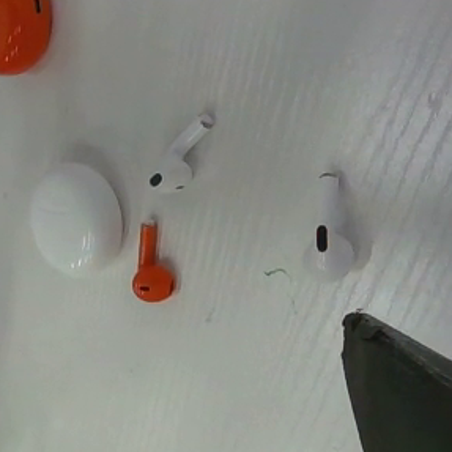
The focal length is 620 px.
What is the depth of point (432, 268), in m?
0.173
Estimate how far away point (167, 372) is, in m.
0.260
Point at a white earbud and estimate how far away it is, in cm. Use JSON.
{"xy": [172, 175], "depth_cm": 21.8}
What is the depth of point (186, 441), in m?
0.262
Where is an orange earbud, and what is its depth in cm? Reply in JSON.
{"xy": [151, 281], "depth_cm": 24.1}
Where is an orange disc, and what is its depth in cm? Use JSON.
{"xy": [5, 0], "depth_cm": 25.2}
